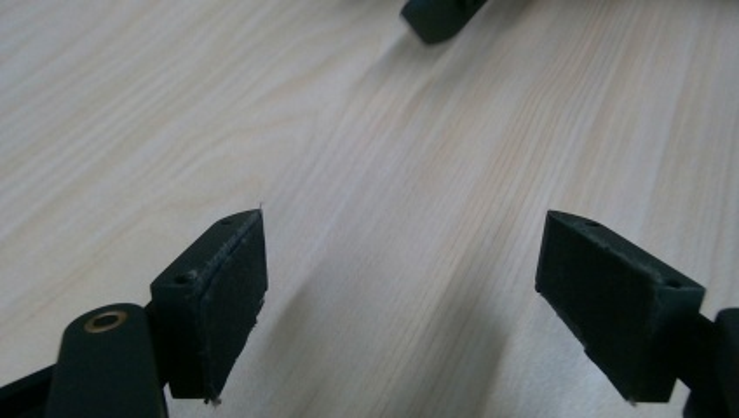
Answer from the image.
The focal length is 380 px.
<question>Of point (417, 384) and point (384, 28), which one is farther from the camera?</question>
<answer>point (384, 28)</answer>
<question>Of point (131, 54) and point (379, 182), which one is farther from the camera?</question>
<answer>point (131, 54)</answer>
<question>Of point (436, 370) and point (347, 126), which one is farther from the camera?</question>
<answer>point (347, 126)</answer>
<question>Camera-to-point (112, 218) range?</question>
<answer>about 13.1 cm</answer>
